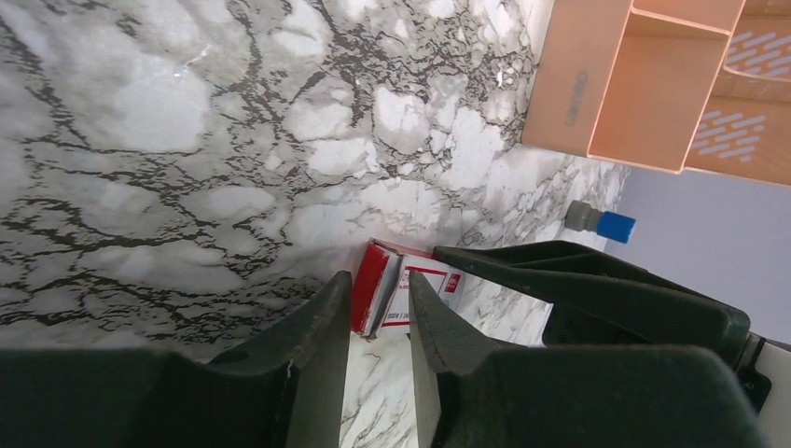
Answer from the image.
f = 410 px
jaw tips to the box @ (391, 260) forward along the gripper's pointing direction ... 0.011 m
